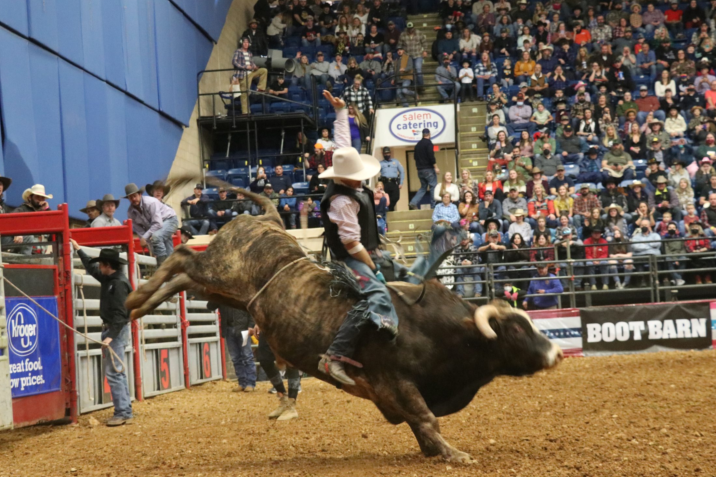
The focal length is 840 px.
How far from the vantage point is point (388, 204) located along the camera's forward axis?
1883 cm

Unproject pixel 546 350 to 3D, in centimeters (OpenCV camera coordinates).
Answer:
(129, 77, 571)

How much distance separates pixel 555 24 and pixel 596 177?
681 centimetres

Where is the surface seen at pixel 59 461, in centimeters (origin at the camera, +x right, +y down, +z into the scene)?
(-227, 170, 637)

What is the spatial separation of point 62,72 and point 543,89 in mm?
11883

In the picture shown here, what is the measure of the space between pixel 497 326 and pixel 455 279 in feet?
33.1

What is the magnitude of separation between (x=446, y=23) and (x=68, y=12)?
42.9 ft

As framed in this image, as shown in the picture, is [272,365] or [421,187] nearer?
[272,365]

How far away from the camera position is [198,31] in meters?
22.7

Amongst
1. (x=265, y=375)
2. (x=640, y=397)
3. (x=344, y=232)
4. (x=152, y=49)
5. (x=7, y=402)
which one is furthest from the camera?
(x=152, y=49)

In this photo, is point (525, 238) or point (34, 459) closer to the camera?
point (34, 459)

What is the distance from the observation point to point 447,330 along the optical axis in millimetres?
5845

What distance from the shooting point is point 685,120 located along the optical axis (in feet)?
64.4

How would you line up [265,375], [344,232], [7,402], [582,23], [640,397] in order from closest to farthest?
[344,232] → [7,402] → [640,397] → [265,375] → [582,23]

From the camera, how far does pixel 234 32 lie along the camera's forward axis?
85.9 feet

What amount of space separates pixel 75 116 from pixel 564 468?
12.6m

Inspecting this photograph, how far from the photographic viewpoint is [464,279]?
15787 mm

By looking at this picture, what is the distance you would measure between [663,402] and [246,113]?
1627cm

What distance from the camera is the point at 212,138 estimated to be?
23.7m

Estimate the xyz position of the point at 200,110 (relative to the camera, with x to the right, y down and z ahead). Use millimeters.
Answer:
(-4278, -3483, 22749)

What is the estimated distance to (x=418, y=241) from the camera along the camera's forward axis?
6.62 metres

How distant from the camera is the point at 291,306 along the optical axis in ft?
20.2

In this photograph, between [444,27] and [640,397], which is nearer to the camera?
[640,397]
